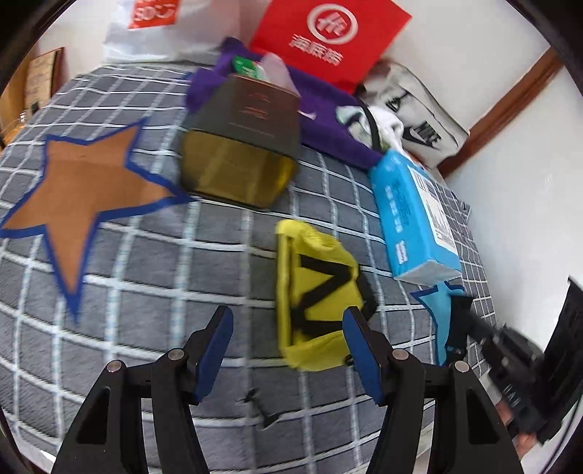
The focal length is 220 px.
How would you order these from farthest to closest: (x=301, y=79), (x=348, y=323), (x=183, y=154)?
(x=301, y=79) → (x=183, y=154) → (x=348, y=323)

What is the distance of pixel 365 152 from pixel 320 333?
0.745 feet

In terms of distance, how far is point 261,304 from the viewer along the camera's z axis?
0.145 m

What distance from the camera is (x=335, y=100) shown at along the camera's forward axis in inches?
13.91

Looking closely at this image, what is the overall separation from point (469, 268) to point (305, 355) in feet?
1.401

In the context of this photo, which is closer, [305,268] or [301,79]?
[305,268]

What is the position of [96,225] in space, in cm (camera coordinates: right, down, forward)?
(-13.3, -1.9, 11.3)

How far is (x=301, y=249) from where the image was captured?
162 millimetres

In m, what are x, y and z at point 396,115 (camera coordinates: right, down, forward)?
(0.236, -0.298, 0.376)

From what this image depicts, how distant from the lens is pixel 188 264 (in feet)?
0.444

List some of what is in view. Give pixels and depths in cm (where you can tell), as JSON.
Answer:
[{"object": "blue tissue pack", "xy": [415, 218], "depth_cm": 19.8}, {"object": "white plastic bag", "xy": [145, 28]}, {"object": "grey checked bedspread", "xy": [164, 276], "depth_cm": 12.4}, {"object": "red bag", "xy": [328, 37]}, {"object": "grey Nike bag", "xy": [418, 123], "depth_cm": 37.8}]

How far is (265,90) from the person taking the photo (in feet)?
0.536

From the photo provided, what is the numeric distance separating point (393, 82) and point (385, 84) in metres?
0.021

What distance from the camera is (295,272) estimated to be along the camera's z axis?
0.504ft

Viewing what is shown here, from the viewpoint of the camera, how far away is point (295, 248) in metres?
0.161

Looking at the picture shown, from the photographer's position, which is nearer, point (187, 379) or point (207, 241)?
point (187, 379)

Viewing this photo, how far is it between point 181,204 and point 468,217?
2.591 ft

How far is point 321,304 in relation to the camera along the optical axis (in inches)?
6.00
